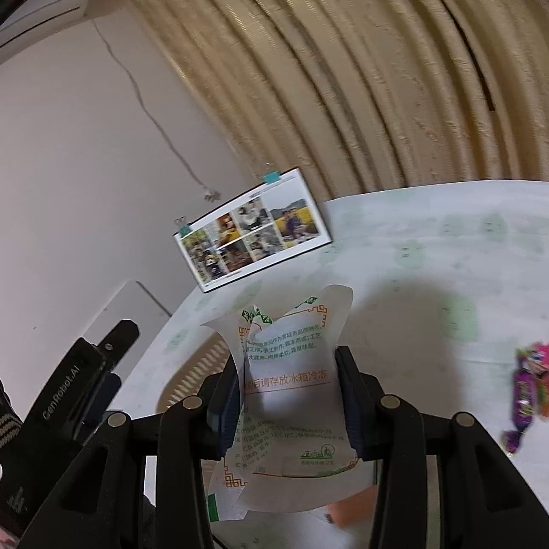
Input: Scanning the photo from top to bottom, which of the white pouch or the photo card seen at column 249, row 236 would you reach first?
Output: the photo card
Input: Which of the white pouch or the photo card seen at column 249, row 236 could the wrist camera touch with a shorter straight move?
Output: the white pouch
